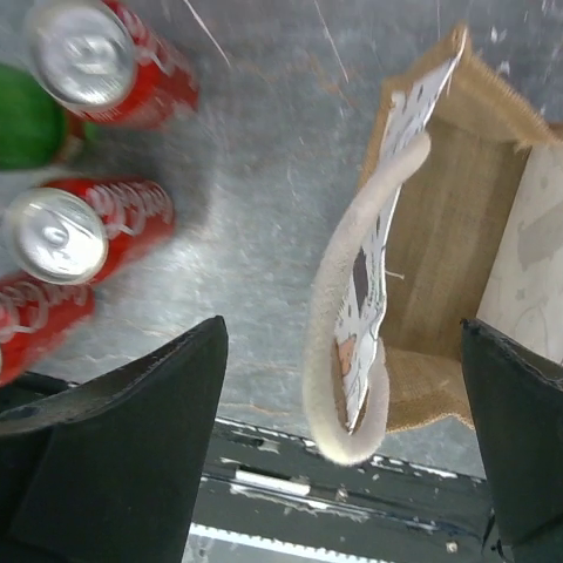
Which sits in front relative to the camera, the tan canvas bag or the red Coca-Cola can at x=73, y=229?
the red Coca-Cola can

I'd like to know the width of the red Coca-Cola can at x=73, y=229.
6.0 centimetres

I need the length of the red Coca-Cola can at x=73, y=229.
11.0 centimetres

